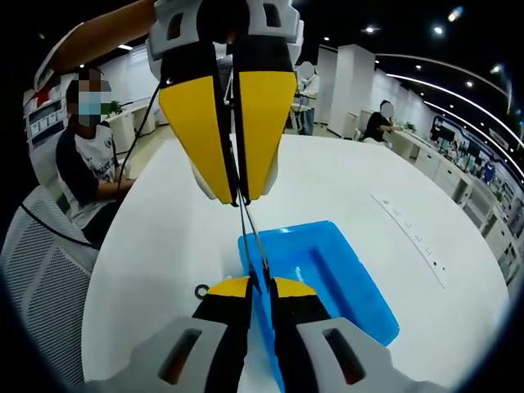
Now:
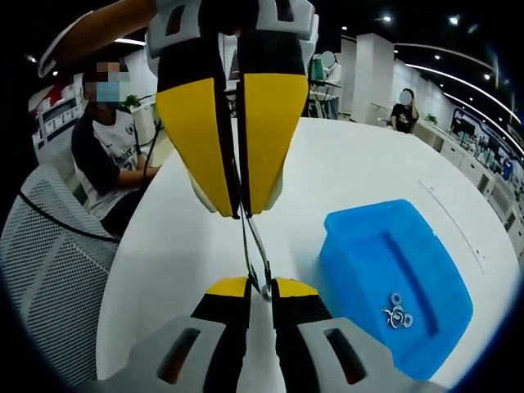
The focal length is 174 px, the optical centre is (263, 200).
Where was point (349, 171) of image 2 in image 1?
[294, 190]
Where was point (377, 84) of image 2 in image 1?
[356, 94]
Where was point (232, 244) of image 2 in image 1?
[180, 255]
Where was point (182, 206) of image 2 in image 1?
[146, 223]
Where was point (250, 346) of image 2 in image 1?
hidden
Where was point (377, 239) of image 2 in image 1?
[304, 255]
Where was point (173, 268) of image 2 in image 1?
[137, 272]
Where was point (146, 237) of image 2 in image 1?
[119, 247]
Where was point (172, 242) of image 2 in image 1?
[137, 252]
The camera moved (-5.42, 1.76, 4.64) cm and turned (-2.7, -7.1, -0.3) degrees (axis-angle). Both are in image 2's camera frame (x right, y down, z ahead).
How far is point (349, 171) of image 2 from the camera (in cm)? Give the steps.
Match in image 1: (294, 190)
Lens distortion: too large to triangulate
Depth by eye ≈ 29.7 cm
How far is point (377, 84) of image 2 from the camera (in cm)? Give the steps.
Match in image 1: (356, 94)
Lens distortion: too large to triangulate
Depth by eye ≈ 267.9 cm
